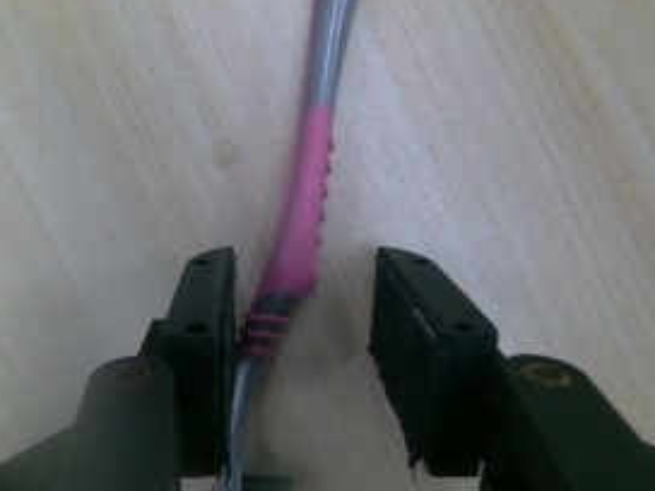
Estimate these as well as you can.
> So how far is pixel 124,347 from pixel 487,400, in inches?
Around 3.1 in.
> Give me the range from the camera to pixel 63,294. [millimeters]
Around 110 mm.
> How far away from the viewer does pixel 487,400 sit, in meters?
Around 0.072 m.
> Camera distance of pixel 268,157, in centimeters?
Around 11.3 cm.
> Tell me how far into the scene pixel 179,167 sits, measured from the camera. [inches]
Around 4.4 in.
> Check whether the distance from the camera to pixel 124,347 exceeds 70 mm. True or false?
True.
